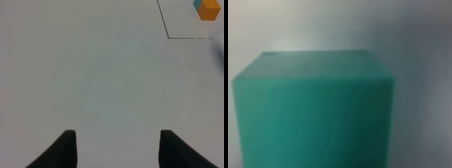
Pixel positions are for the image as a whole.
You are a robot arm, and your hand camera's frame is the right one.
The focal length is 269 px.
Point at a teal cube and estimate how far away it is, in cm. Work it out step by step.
Position in the image: (313, 129)
Endpoints: (239, 132), (389, 132)
Apparent size = 389 - 239 = 150 px
Actual size ≈ 3.9 cm
Distance = focal length × actual size / apparent size = 269 × 3.9 / 150 = 7.0 cm
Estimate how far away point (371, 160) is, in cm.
7.3
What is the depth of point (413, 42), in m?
0.10
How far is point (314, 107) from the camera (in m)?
0.07
